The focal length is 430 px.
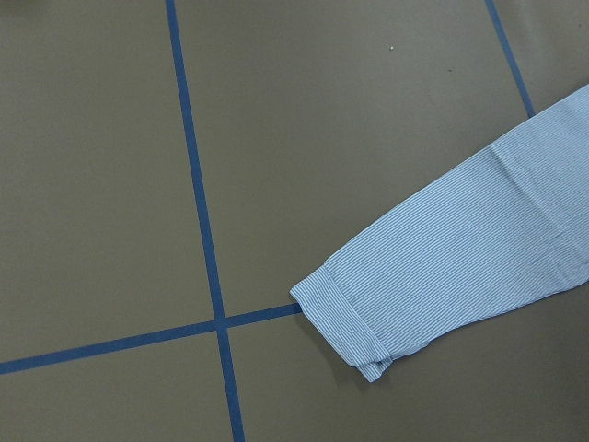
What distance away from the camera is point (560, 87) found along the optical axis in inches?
20.95

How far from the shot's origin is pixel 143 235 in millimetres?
419

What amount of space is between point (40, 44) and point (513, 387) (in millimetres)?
609

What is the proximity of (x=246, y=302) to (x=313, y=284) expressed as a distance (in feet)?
0.223

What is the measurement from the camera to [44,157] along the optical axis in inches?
16.82

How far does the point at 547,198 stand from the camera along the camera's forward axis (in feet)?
1.589

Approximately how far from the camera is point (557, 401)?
16.79 inches

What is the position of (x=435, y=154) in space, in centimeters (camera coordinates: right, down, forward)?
(15.9, -7.8, 48.4)

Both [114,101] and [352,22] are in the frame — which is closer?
[114,101]

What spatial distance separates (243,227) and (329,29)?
266mm

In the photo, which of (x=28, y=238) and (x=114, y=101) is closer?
(x=28, y=238)

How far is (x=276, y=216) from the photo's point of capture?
0.441m

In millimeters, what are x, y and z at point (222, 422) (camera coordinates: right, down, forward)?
(-65, 178, 384)

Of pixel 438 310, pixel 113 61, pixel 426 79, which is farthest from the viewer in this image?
pixel 426 79

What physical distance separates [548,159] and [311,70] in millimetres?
294

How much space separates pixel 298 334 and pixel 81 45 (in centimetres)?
38.6

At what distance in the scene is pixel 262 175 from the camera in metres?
0.451

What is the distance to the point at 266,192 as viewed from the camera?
44.7cm

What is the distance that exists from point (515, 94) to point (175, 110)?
403mm

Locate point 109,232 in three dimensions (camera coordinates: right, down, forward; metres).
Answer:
(-0.180, 0.009, 0.415)

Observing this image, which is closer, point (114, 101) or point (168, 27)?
point (114, 101)

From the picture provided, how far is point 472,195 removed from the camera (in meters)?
0.474

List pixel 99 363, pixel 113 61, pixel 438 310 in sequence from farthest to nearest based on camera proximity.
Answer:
1. pixel 113 61
2. pixel 438 310
3. pixel 99 363
